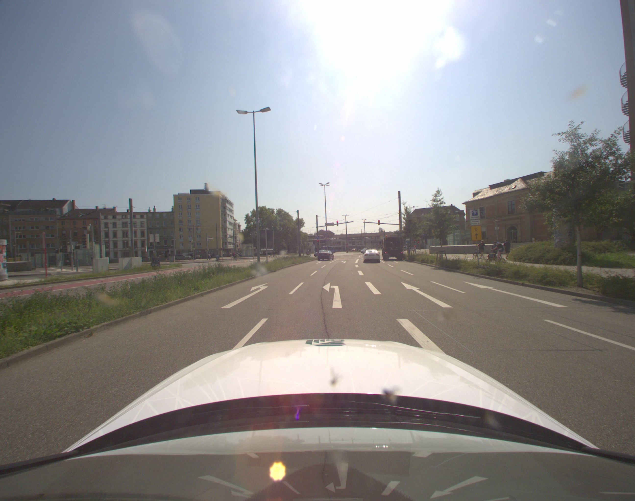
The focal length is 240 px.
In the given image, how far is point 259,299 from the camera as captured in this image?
7532 mm

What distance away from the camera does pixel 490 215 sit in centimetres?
4968

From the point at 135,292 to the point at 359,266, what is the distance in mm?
16934

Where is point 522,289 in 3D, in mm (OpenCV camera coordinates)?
(7183, 1442, 8527)

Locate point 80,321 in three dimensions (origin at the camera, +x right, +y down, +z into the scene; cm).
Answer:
(-458, 135, 450)

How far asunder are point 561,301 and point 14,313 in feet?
41.9

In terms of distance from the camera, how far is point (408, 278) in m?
12.0

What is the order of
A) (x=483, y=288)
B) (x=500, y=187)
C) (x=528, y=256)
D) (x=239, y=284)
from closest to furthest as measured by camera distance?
(x=483, y=288) → (x=239, y=284) → (x=528, y=256) → (x=500, y=187)

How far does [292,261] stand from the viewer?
948 inches

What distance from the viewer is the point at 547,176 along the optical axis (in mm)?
8476

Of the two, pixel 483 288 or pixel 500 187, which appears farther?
pixel 500 187

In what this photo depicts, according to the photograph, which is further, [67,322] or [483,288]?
[483,288]

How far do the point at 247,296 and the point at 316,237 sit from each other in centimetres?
3214

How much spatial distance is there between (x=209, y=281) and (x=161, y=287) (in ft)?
9.42

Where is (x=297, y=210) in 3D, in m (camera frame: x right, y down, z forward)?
(-3.51, -5.45, 34.03)

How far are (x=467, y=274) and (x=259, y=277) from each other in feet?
39.1

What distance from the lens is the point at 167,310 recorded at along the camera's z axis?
245 inches

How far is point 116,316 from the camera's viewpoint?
202 inches

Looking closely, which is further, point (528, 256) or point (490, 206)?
point (490, 206)

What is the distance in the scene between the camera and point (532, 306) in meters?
6.16

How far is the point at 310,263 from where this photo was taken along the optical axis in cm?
2553

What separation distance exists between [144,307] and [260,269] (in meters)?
8.85

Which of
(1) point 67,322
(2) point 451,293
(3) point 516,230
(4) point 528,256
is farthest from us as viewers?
(3) point 516,230
